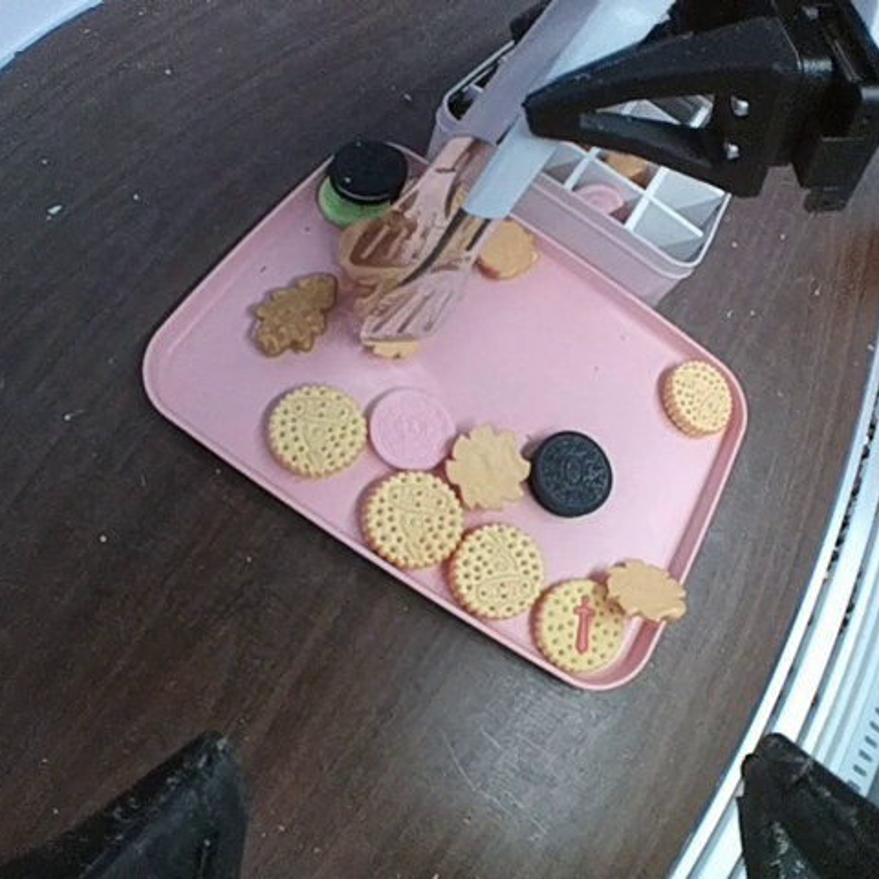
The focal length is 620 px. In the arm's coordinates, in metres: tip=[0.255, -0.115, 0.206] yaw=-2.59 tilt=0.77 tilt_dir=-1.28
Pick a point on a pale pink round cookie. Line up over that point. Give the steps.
Pale pink round cookie: pixel (411, 425)
Where the gripper would land: (391, 694)
Error right in the image: about 0.005 m
Error up in the image: about 0.133 m
Image right, in the arm's axes = (cos(yaw), sin(yaw)) = (cos(-2.59), sin(-2.59)) = (-0.852, -0.524)
Image up, in the arm's axes = (-sin(yaw), cos(yaw)) = (0.524, -0.852)
Move = error right * image right + error up * image up = 0.005 * (-0.852, -0.524) + 0.133 * (0.524, -0.852) = (0.065, -0.116) m
Target = tip + move = (0.255, -0.115) + (0.065, -0.116) = (0.320, -0.231) m
Distance to move = sqrt(0.065^2 + (-0.116)^2) = 0.133 m
Lined up before the move (within 0.02 m)? 0.133 >= 0.02, so no
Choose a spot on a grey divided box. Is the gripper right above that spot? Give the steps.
Grey divided box: pixel (647, 246)
Where the gripper would land: (391, 694)
Error right in the image: about 0.125 m
Error up in the image: about 0.238 m
Image right, in the arm's axes = (cos(yaw), sin(yaw)) = (cos(-2.59), sin(-2.59)) = (-0.852, -0.524)
Image up, in the arm's axes = (-sin(yaw), cos(yaw)) = (0.524, -0.852)
Move = error right * image right + error up * image up = 0.125 * (-0.852, -0.524) + 0.238 * (0.524, -0.852) = (0.018, -0.268) m
Target = tip + move = (0.255, -0.115) + (0.018, -0.268) = (0.273, -0.383) m
Distance to move = sqrt(0.018^2 + (-0.268)^2) = 0.269 m
Lined up (within 0.02 m)? 0.269 >= 0.02, so no
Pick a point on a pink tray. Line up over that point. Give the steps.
Pink tray: pixel (546, 352)
Where the gripper would land: (391, 694)
Error right in the image: about 0.080 m
Error up in the image: about 0.188 m
Image right, in the arm's axes = (cos(yaw), sin(yaw)) = (cos(-2.59), sin(-2.59)) = (-0.852, -0.524)
Image up, in the arm's axes = (-sin(yaw), cos(yaw)) = (0.524, -0.852)
Move = error right * image right + error up * image up = 0.080 * (-0.852, -0.524) + 0.188 * (0.524, -0.852) = (0.030, -0.202) m
Target = tip + move = (0.255, -0.115) + (0.030, -0.202) = (0.285, -0.317) m
Distance to move = sqrt(0.030^2 + (-0.202)^2) = 0.204 m
Lined up before the move (within 0.02 m)? 0.204 >= 0.02, so no
